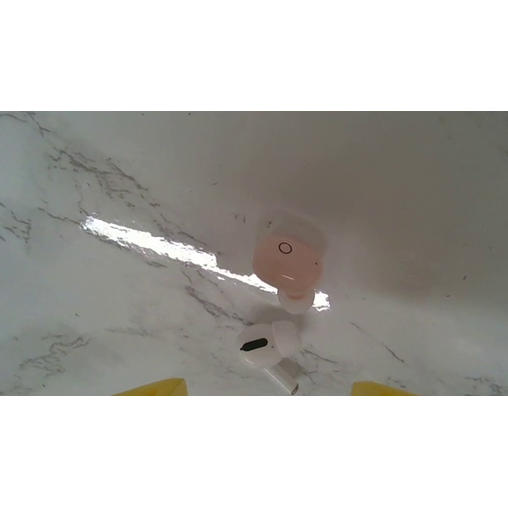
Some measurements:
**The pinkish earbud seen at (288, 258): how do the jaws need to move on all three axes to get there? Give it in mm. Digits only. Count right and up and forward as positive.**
5, 28, 23

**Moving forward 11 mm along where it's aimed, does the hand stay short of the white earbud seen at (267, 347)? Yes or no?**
Yes

